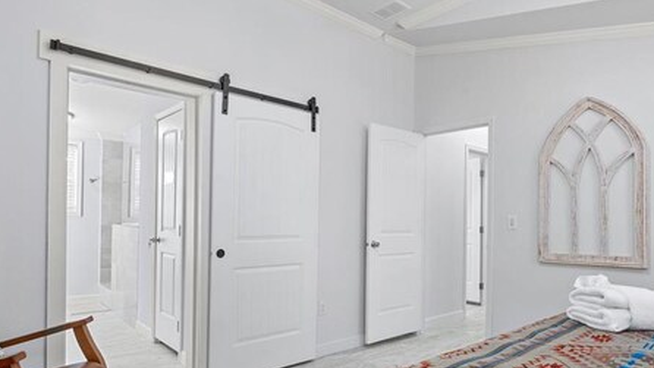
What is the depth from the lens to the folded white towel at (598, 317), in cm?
192.0
